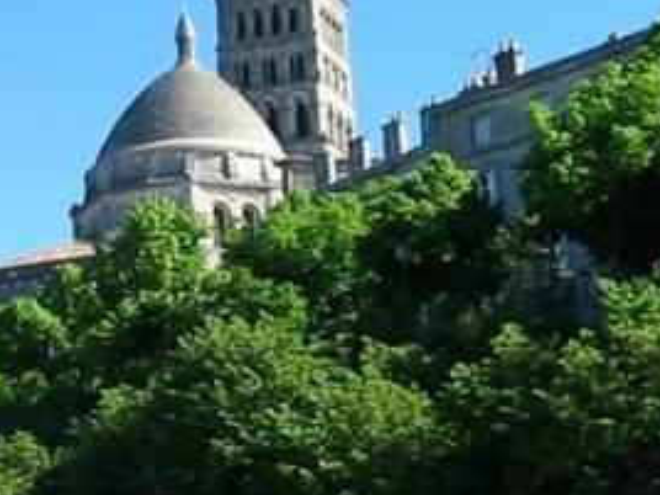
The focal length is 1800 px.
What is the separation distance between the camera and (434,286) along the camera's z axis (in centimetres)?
4576

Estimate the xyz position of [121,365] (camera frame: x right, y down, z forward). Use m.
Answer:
(-5.62, 3.20, 48.37)

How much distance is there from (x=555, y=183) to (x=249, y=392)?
10.2 meters

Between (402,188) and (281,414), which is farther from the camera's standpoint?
(402,188)

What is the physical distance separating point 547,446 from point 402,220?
1737cm

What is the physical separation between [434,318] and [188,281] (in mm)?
12374

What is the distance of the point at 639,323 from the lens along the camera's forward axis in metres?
30.1

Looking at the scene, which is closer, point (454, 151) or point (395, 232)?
point (395, 232)

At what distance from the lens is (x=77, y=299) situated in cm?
5658

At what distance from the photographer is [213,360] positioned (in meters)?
36.9

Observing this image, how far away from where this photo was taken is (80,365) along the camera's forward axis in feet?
163

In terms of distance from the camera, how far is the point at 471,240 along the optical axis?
1805 inches

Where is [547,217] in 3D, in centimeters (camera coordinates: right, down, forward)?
(502, -69, 4231)

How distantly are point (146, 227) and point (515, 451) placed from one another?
27702 mm

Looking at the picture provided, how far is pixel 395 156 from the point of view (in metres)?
73.2

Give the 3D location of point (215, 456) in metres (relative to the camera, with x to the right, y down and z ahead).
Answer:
(-2.22, 4.05, 34.78)

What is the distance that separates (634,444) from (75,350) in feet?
84.7

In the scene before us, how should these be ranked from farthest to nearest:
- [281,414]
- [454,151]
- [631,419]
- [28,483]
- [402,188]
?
[454,151] → [402,188] → [28,483] → [281,414] → [631,419]

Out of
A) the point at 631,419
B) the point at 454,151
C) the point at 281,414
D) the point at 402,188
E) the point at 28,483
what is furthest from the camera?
the point at 454,151

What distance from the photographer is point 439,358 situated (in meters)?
37.2

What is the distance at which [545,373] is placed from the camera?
31.0 metres

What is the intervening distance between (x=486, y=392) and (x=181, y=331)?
1764cm

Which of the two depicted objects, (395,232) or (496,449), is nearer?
(496,449)
